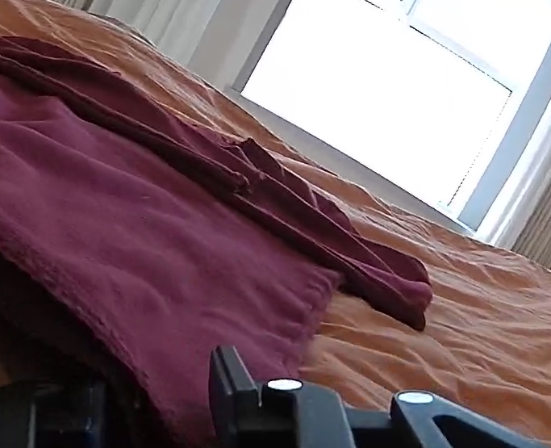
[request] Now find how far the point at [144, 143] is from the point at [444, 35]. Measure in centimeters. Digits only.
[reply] 353.4
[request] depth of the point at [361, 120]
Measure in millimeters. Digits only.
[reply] 3615
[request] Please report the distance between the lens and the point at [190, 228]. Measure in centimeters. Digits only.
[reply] 31.1
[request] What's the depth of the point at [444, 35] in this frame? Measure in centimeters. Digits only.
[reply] 357.9
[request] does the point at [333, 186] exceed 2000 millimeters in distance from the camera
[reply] no
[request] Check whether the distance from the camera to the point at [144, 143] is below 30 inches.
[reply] yes
